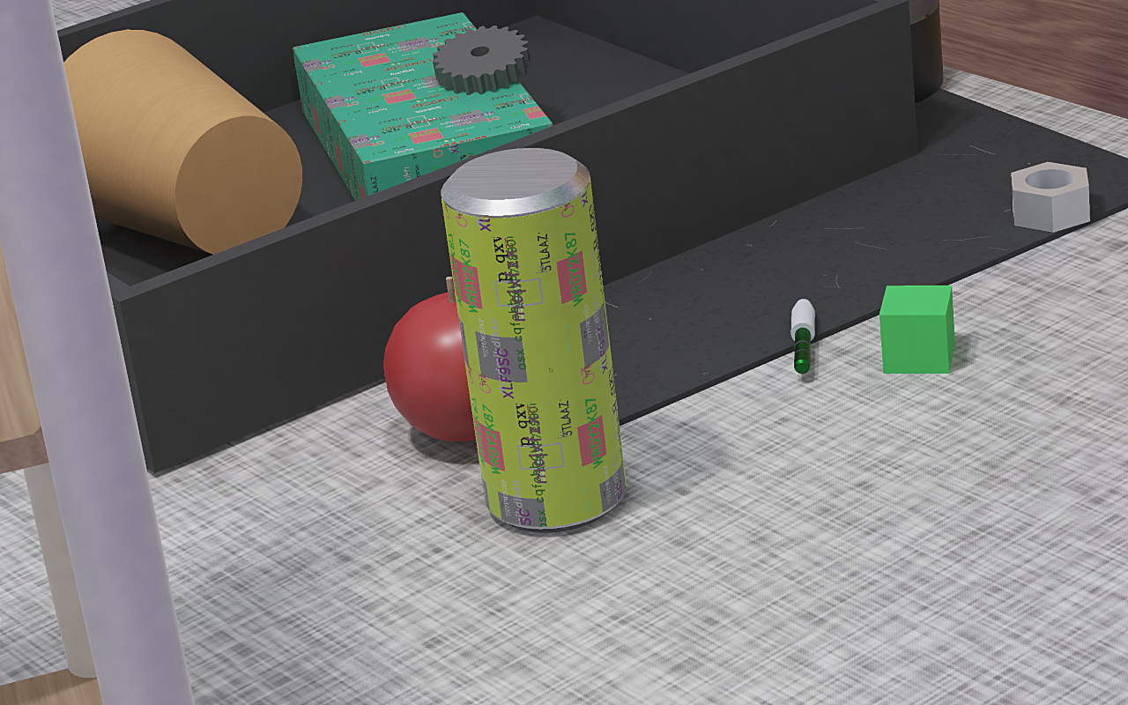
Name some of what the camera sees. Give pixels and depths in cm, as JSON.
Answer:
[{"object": "cube", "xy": [917, 330], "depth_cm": 111.5}, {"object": "cup", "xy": [177, 145], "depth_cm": 122.4}]

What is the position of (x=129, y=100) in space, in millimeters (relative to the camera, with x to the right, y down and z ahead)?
(-191, -111, 1255)

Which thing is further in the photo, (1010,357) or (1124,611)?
(1010,357)

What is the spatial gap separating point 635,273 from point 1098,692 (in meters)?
0.371

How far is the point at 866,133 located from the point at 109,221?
13.61 inches

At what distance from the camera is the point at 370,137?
1.299 metres

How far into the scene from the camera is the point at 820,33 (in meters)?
1.250

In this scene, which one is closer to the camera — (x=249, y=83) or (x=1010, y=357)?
(x=1010, y=357)

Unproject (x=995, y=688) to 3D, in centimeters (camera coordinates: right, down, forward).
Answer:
(14.0, 10.9, 92.5)

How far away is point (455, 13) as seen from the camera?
1490 mm

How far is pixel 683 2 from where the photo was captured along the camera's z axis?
1.404 metres

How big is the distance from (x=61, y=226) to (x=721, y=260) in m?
0.641

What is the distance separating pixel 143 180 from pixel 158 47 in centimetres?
8.4

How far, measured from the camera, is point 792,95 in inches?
49.27

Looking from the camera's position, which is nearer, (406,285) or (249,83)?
(406,285)

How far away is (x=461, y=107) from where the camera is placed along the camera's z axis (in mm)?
1319

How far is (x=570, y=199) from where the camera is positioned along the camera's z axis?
991mm

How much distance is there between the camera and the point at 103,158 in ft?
4.123
